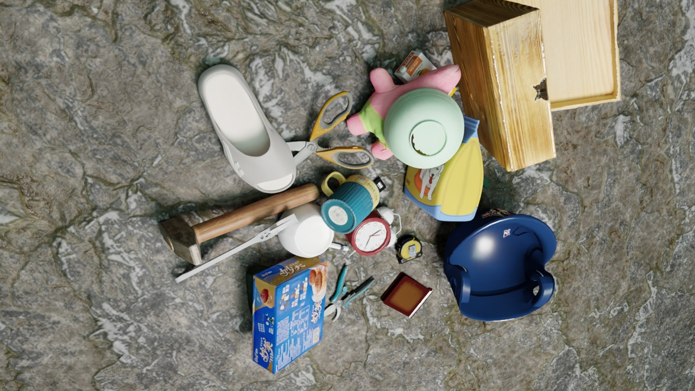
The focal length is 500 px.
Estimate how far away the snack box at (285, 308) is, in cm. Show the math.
Edge pixels: (288, 258), (284, 367)
Physical size parallel to the image plane ≈ 22.6 cm
Size in the image = √((288 − 284)² + (367 − 258)²) = 109 px
Distance = focal length × physical size / size in the image = 500 × 22.6 / 109 = 103.7 cm
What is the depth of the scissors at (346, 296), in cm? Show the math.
Edge pixels: (346, 265), (324, 316)
Physical size parallel to the image plane ≈ 12.8 cm
Size in the image = √((346 − 324)² + (316 − 265)²) = 56 px
Distance = focal length × physical size / size in the image = 500 × 12.8 / 56 = 114.3 cm
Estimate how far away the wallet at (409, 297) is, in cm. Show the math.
Edge pixels: (389, 285), (422, 304)
Physical size parallel to the image plane ≈ 9.2 cm
Size in the image = √((422 − 389)² + (304 − 285)²) = 38 px
Distance = focal length × physical size / size in the image = 500 × 9.2 / 38 = 121.1 cm
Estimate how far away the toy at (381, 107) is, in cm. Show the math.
Edge pixels: (456, 65), (372, 155)
Physical size parallel to the image plane ≈ 23.7 cm
Size in the image = √((456 − 372)² + (155 − 65)²) = 123 px
Distance = focal length × physical size / size in the image = 500 × 23.7 / 123 = 96.3 cm
